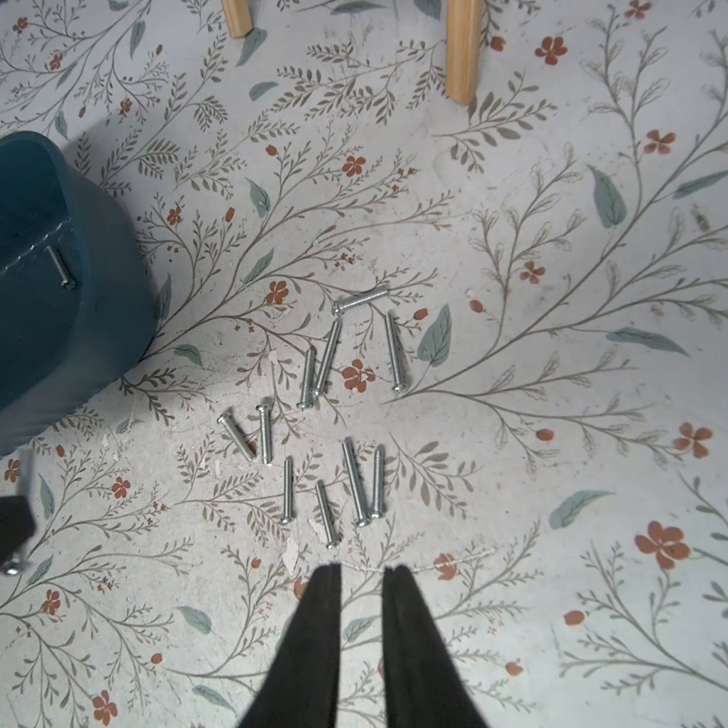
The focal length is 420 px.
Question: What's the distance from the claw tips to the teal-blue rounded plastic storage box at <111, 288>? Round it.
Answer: Approximately 9 inches.

